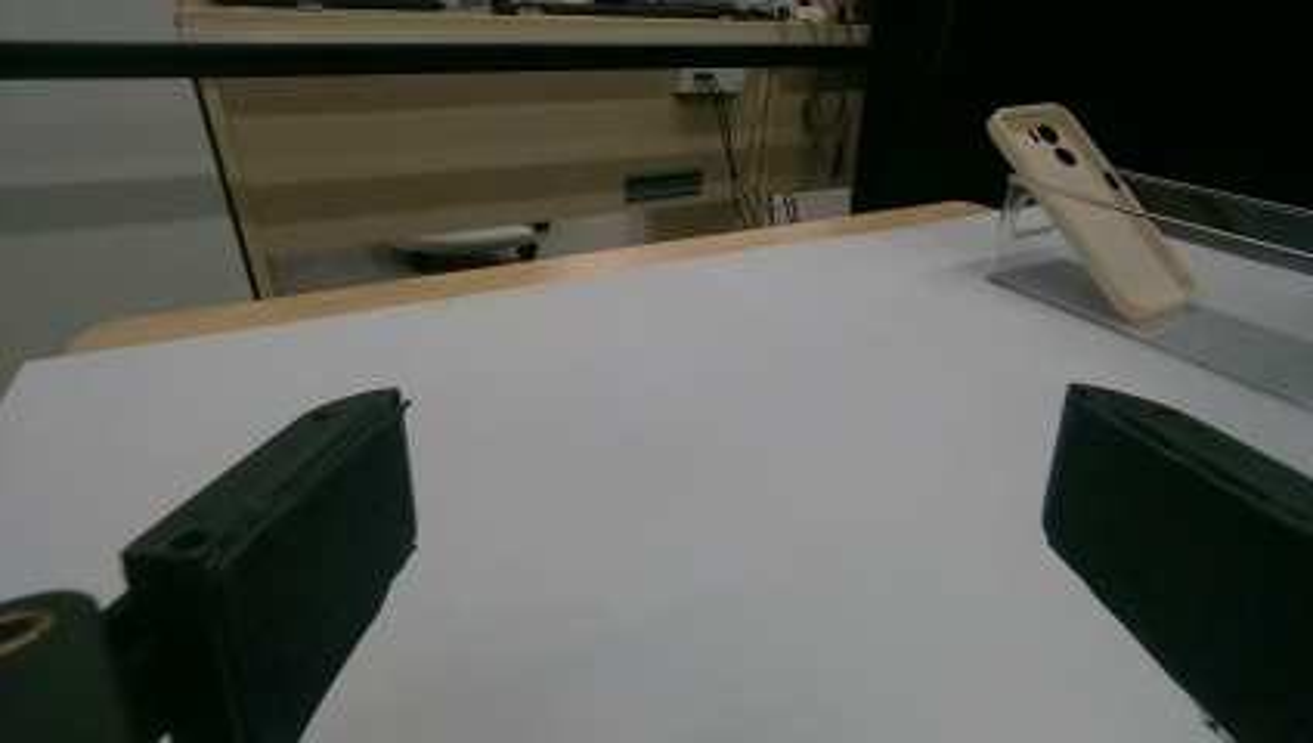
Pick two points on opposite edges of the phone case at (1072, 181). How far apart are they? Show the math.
Real size: about 17.4 cm
Endpoints: (1018, 107), (1170, 315)
Apparent size = sqrt((1170 - 1018)^2 + (315 - 107)^2) = 258 px
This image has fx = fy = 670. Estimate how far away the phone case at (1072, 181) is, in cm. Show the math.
Distance = focal length * real size / apparent size = 670 * 17.4 / 258 = 45.2 cm
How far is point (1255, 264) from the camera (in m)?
0.417
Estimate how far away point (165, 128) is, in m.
1.116
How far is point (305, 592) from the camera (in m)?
0.068
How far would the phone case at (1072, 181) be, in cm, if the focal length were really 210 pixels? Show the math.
Distance = focal length * real size / apparent size = 210 * 17.4 / 258 = 14.2 cm
